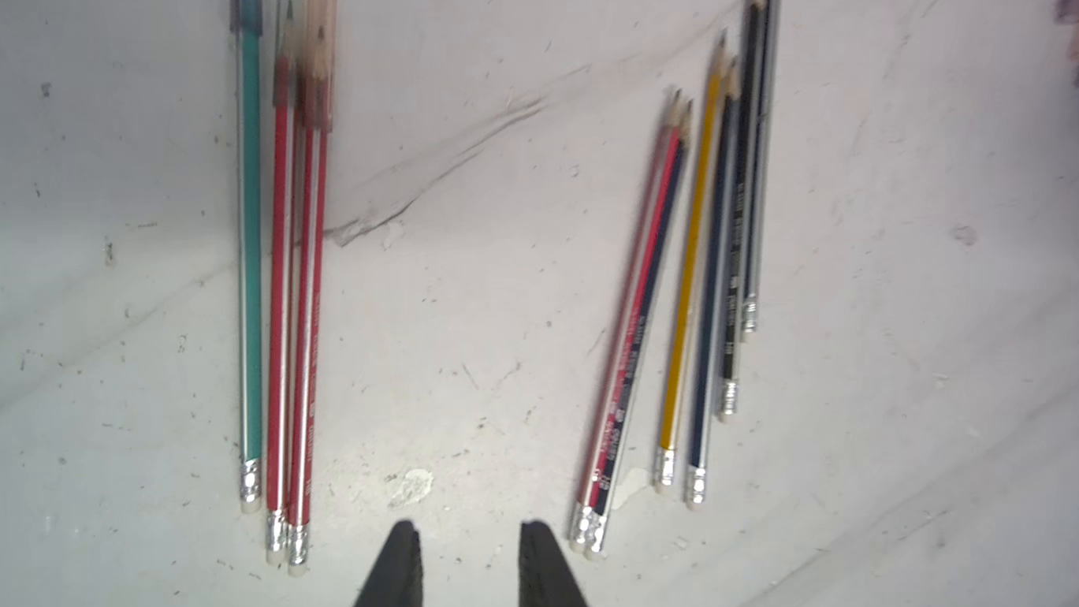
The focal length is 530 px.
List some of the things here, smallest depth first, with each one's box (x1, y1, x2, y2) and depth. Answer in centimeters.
yellow pencil: [655, 33, 727, 488]; 23.2 cm
black pencil: [685, 58, 739, 508]; 23.3 cm

